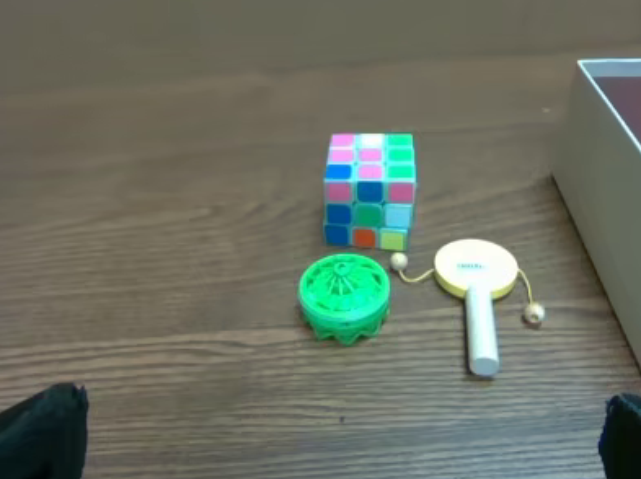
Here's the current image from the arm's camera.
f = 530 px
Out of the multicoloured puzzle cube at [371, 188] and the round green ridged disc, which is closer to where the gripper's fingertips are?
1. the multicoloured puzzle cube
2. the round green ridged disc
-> 2
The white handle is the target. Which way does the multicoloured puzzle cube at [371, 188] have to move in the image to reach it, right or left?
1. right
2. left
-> 1
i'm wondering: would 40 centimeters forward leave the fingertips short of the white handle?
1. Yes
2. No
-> 2
